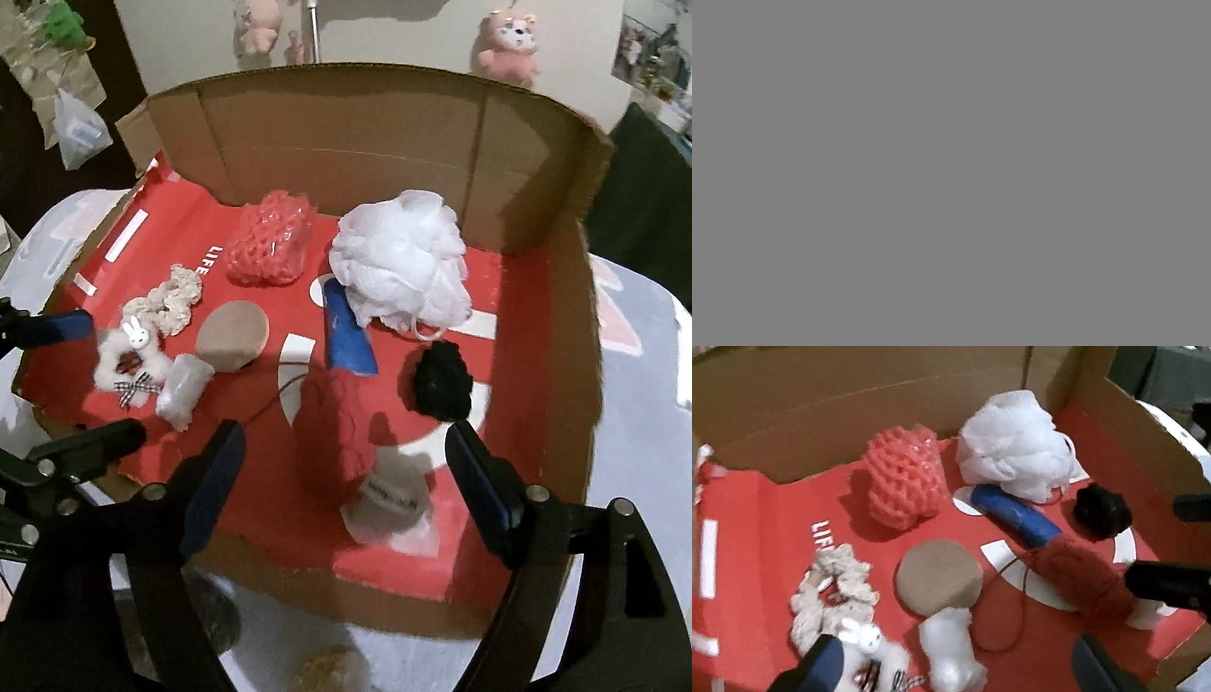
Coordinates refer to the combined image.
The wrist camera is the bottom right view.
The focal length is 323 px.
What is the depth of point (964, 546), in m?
0.210
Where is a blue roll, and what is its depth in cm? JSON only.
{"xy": [1019, 515], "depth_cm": 22.4}
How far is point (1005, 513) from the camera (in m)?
0.228
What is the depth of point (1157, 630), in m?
0.196
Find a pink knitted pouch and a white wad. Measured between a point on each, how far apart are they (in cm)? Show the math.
Pink knitted pouch: pixel (903, 475), depth ~ 19.5 cm
White wad: pixel (953, 654), depth ~ 16.2 cm
Gap across the image ~ 10.5 cm
Depth gap = 19.5 - 16.2 = 3.3 cm
Distance = sqrt(gap across the image**2 + depth gap**2) = sqrt(10.5**2 + 3.3**2) = 11.0 cm
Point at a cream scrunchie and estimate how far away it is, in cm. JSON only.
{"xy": [832, 593], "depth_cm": 19.5}
